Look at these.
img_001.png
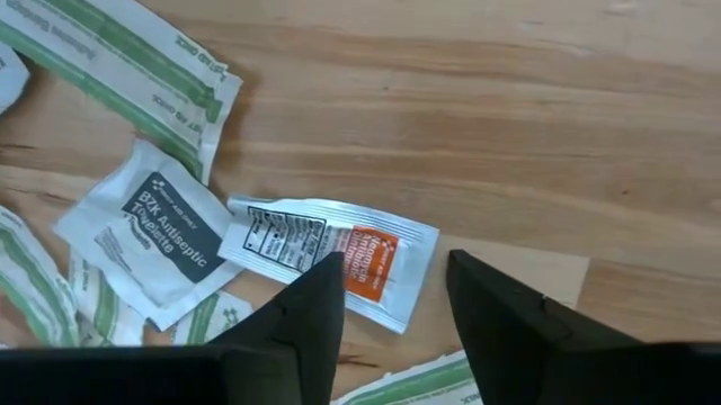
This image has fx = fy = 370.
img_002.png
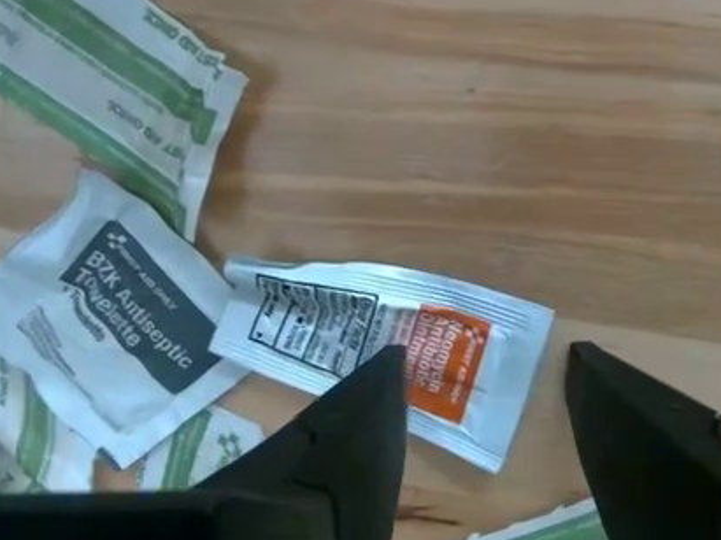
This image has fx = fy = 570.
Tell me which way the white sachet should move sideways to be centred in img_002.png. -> right
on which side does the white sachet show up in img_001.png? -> left
